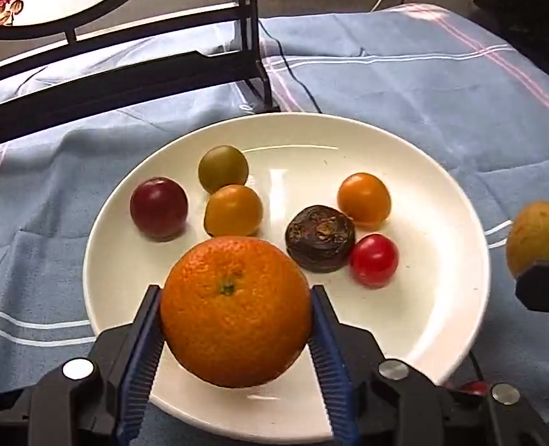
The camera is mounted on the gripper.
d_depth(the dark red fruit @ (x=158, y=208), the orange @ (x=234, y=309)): 6.0in
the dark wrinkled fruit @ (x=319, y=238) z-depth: 9.2in
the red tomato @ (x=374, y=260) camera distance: 8.7in
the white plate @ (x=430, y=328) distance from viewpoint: 8.2in
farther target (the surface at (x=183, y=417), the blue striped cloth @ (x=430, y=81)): the blue striped cloth @ (x=430, y=81)
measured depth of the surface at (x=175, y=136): 14.4in
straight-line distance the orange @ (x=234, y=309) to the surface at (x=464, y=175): 11.3in
